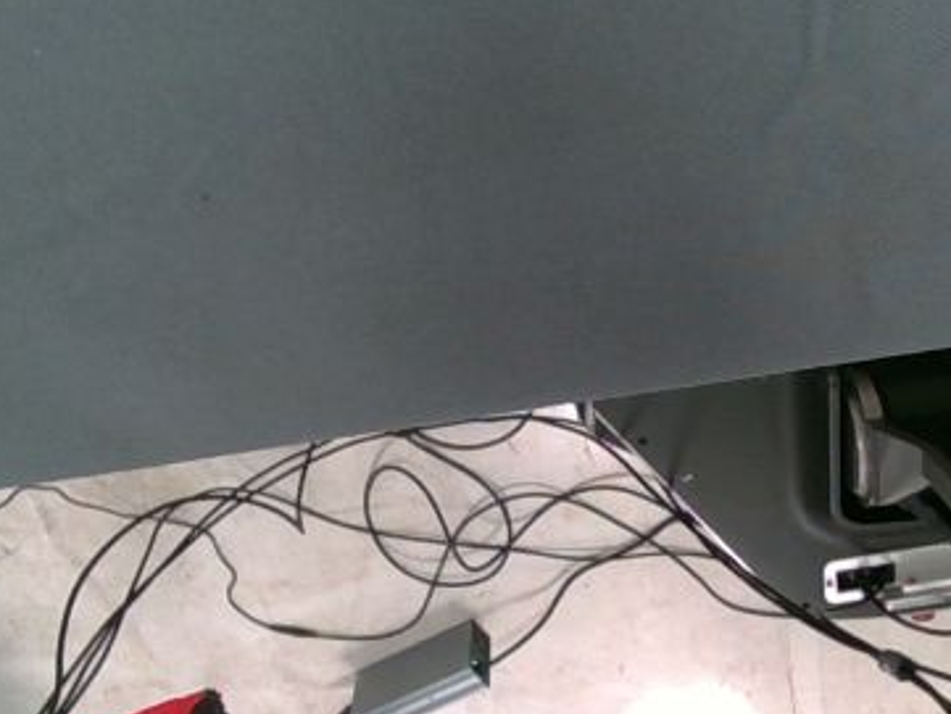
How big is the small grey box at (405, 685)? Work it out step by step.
Actual size ~ 21.0 cm
Endpoints: (352, 709), (489, 648)
Size in the image = sqrt((489 - 352)**2 + (709 - 648)**2) = 150 px
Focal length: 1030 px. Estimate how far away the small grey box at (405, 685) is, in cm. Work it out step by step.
Depth = focal length * actual size / size in the image = 1030 * 21.0 / 150 = 144.2 cm
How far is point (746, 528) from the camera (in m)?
0.97
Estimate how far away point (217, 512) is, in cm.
129.1
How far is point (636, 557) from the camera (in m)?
1.38
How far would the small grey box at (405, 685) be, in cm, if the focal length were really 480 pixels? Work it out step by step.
Depth = focal length * actual size / size in the image = 480 * 21.0 / 150 = 67.2 cm
